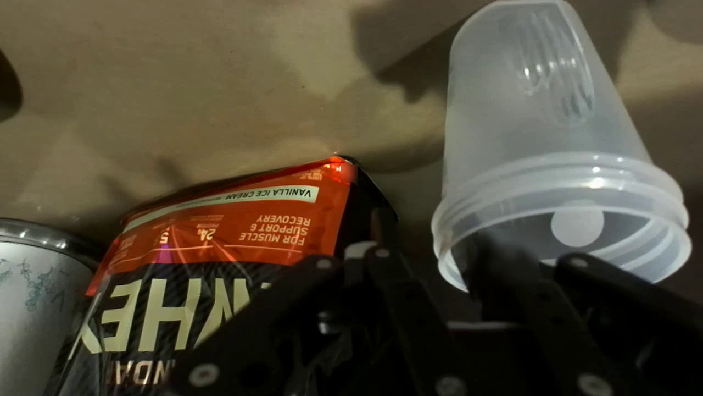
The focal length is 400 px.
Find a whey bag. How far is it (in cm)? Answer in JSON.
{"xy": [204, 248], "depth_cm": 31.1}
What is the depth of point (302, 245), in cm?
29.0
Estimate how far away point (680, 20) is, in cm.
21.0
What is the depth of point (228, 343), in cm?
8.9
